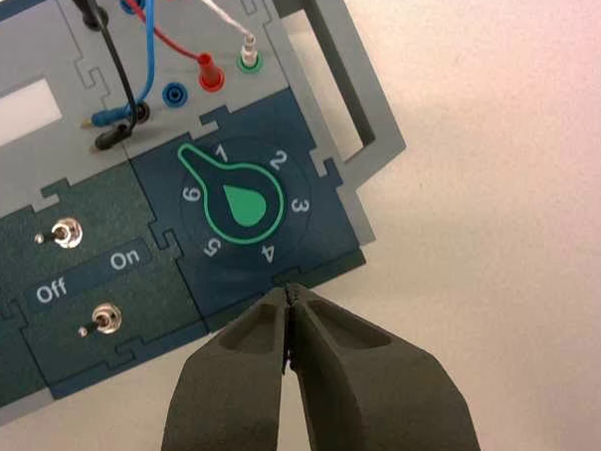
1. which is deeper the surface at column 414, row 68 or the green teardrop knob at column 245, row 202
surface at column 414, row 68
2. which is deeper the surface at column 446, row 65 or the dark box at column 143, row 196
surface at column 446, row 65
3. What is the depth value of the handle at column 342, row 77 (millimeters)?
247
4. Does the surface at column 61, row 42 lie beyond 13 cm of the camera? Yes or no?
yes
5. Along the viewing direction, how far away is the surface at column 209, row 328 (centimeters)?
23.7
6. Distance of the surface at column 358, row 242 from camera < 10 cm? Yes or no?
no
